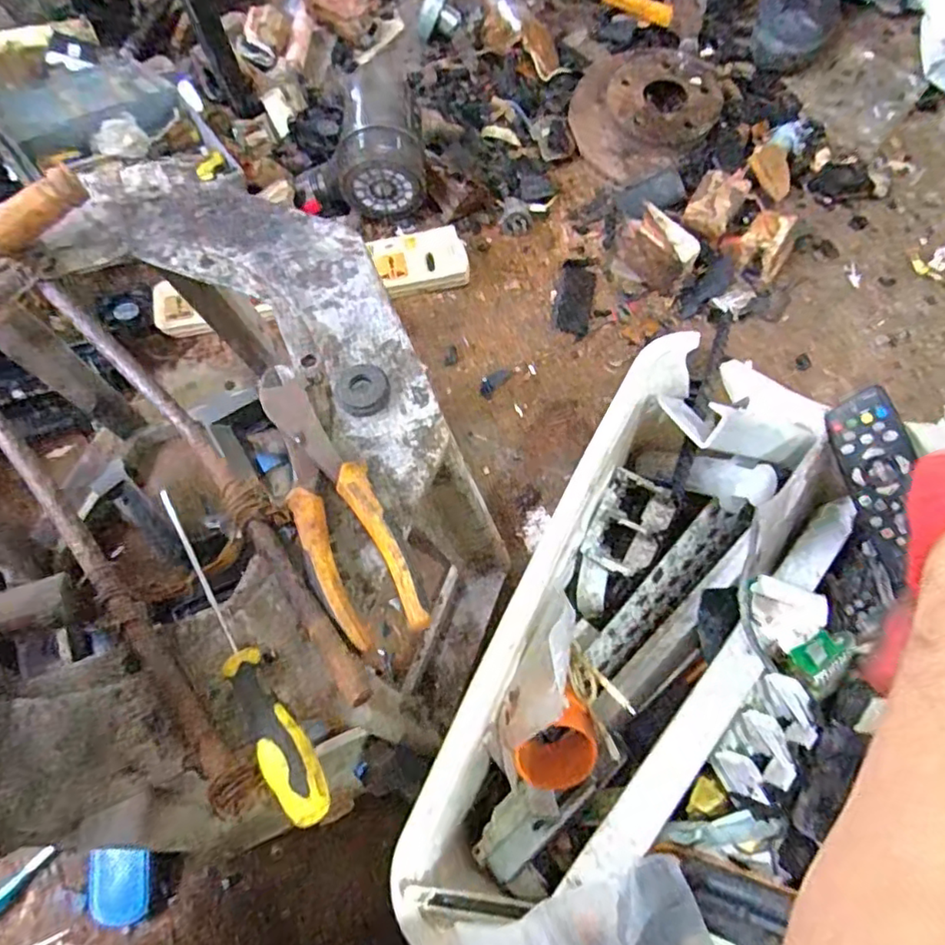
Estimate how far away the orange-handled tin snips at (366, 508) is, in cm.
32.8
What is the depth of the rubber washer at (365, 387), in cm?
36.1
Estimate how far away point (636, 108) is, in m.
0.84
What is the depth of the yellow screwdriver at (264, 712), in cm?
30.2
